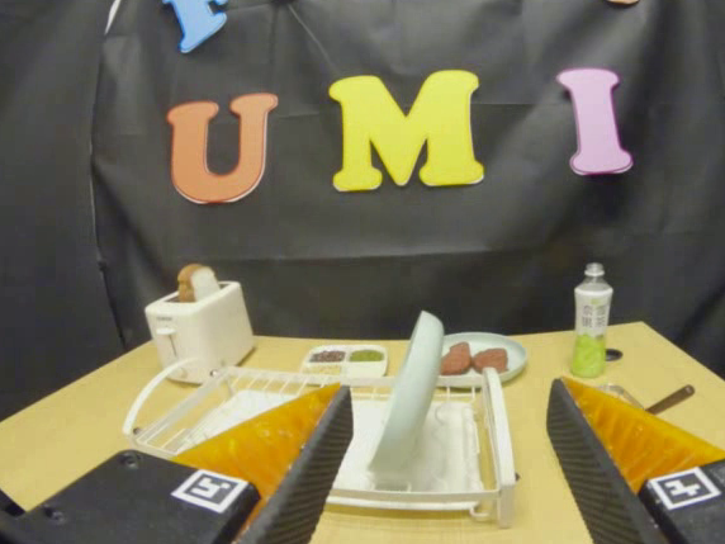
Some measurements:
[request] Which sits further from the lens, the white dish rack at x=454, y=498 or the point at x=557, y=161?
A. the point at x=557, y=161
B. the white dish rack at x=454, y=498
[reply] A. the point at x=557, y=161
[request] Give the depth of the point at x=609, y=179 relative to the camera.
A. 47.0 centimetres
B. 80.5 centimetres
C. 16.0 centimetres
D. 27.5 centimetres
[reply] B. 80.5 centimetres
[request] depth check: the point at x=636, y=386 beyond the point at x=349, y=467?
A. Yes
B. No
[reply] A. Yes
